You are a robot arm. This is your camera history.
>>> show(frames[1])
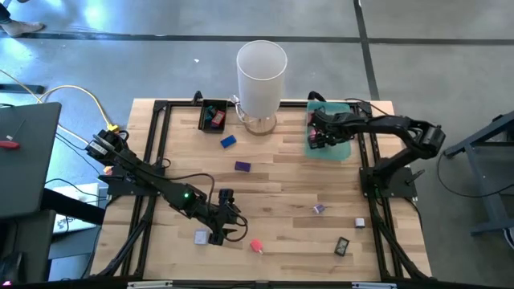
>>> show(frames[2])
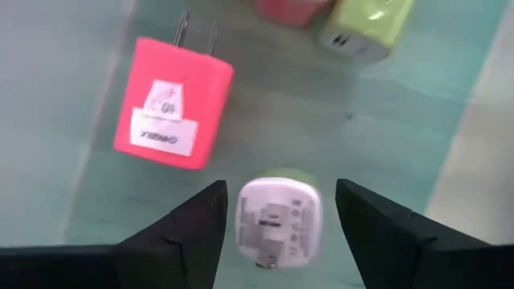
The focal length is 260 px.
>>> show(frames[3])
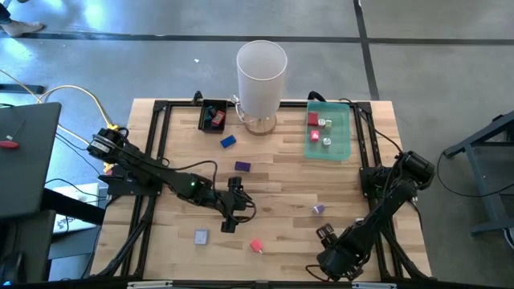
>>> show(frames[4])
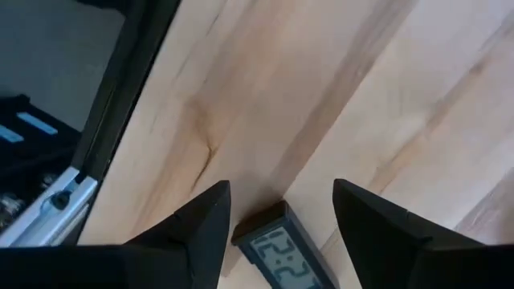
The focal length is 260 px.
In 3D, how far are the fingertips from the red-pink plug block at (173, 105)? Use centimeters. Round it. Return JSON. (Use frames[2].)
{"answer_cm": 6}
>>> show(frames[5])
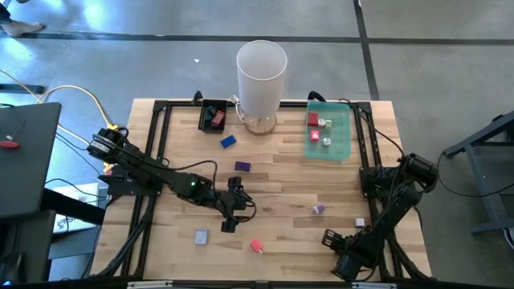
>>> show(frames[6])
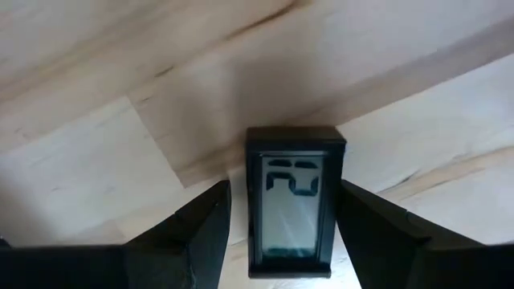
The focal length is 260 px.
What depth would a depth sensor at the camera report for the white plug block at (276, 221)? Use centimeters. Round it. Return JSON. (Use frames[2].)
{"answer_cm": 9}
